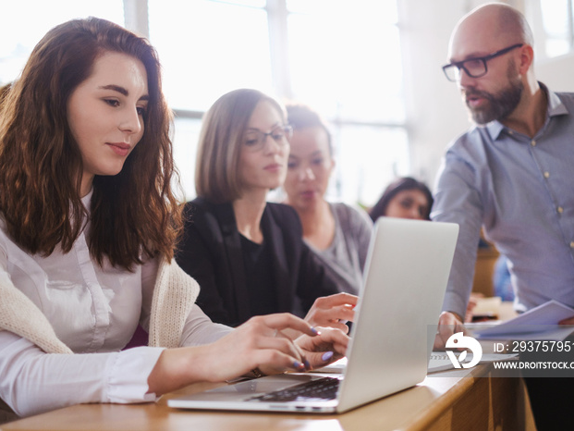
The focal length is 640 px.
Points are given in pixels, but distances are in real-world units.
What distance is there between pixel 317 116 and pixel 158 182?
1.39 m

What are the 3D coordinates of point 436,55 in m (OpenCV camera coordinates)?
(1.45, -1.56, 6.19)

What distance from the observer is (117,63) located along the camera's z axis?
4.38ft

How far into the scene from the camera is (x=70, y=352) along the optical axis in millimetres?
1030

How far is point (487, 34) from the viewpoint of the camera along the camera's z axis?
83.8 inches

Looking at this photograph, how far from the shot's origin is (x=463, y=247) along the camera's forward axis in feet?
6.62

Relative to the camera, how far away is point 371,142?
6.11 m

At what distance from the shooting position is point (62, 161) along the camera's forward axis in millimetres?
1289

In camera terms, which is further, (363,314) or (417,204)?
(417,204)

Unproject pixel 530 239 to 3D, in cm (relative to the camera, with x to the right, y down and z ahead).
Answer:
(80, 8, 211)

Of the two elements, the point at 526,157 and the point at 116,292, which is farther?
the point at 526,157

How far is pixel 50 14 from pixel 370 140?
10.1 ft

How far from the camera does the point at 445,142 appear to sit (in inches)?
238

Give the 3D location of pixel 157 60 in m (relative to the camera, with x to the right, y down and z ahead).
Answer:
(-0.30, -0.36, 1.46)

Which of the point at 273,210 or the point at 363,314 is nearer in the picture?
the point at 363,314

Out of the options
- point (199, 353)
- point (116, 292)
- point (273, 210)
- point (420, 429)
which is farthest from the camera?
point (273, 210)

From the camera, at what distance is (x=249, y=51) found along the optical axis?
17.7ft

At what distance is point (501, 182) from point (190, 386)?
144 centimetres

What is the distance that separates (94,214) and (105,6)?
3705 millimetres

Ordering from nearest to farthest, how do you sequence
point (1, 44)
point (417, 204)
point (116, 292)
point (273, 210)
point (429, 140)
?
1. point (116, 292)
2. point (273, 210)
3. point (417, 204)
4. point (1, 44)
5. point (429, 140)

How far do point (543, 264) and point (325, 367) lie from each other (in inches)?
47.4

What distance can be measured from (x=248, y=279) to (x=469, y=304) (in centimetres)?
81

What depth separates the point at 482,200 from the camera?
7.14ft
